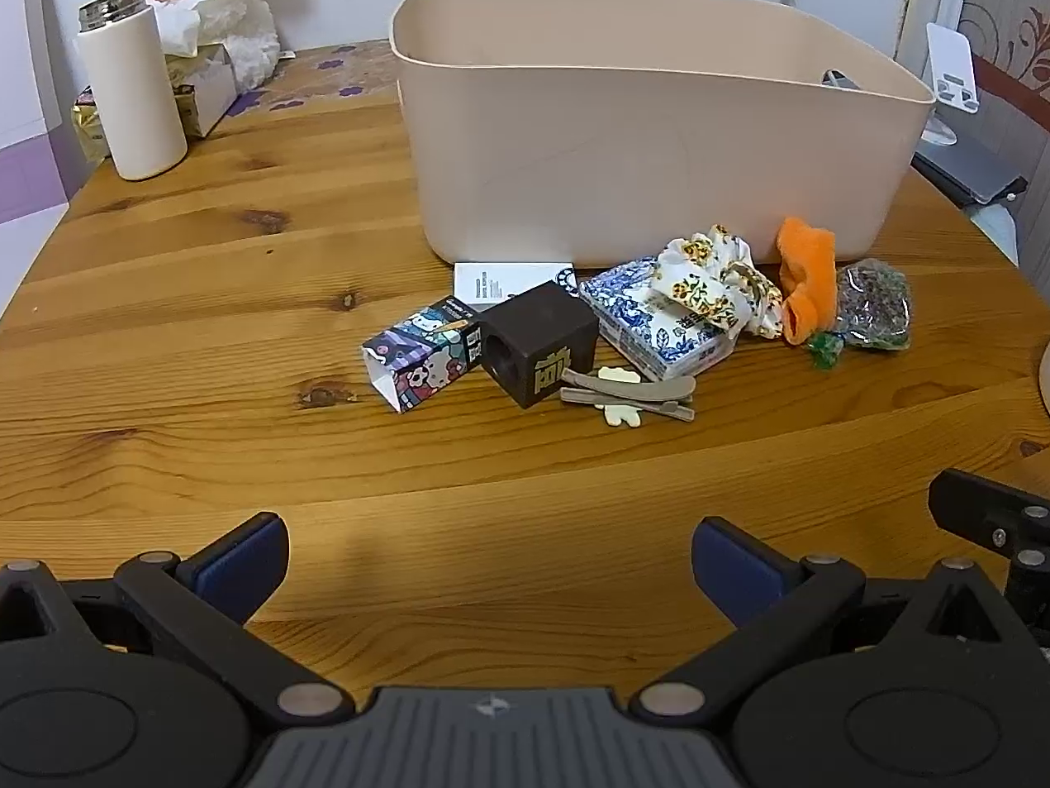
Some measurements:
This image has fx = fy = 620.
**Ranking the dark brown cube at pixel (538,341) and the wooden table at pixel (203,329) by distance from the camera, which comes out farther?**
Farther: the wooden table

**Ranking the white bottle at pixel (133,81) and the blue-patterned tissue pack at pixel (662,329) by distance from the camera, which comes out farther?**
Farther: the white bottle

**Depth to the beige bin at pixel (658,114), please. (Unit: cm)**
24.0 centimeters, roughly.

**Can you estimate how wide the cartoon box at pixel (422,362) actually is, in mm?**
Around 34 millimeters, I'd say.

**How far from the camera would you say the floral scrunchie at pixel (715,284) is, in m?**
It's about 0.241 meters away.

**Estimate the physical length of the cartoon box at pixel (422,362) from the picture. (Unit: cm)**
Roughly 5.0 centimeters.

